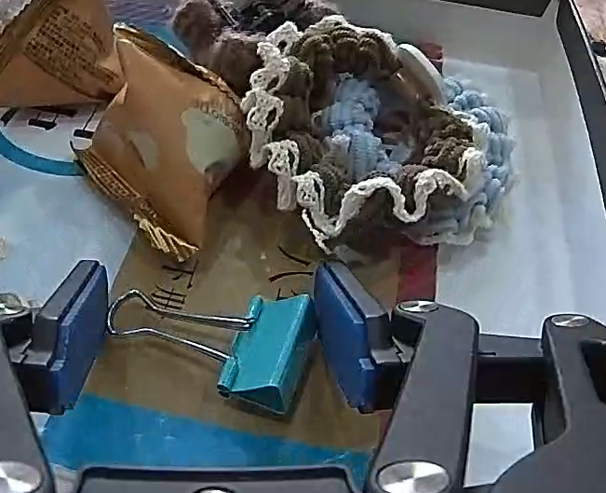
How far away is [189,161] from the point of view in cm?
17.5

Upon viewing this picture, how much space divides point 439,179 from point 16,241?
0.383 feet

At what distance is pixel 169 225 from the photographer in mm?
180

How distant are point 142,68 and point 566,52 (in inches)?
6.00

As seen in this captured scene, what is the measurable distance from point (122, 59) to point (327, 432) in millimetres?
107

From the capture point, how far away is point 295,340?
0.511 ft

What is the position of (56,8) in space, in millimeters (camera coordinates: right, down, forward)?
(-77, -73, 198)

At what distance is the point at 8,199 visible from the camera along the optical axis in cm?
19.4

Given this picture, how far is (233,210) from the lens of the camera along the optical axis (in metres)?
0.20

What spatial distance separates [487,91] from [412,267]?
3.64 inches

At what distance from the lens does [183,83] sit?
178mm

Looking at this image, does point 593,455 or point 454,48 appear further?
point 454,48

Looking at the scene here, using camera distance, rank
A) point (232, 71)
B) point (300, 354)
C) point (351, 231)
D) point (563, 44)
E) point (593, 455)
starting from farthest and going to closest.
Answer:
point (563, 44), point (232, 71), point (351, 231), point (300, 354), point (593, 455)

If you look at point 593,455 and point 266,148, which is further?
point 266,148

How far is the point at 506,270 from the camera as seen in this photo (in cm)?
19.0

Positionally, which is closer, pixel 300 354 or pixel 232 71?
pixel 300 354

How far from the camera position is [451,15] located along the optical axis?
253 mm

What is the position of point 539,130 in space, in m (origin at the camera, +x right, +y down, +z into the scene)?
(0.082, -0.037, 0.227)

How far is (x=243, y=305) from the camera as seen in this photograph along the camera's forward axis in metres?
0.18

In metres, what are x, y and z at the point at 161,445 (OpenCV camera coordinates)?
(-0.031, 0.046, 0.152)

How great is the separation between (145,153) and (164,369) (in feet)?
0.18

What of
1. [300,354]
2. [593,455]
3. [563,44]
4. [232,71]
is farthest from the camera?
[563,44]
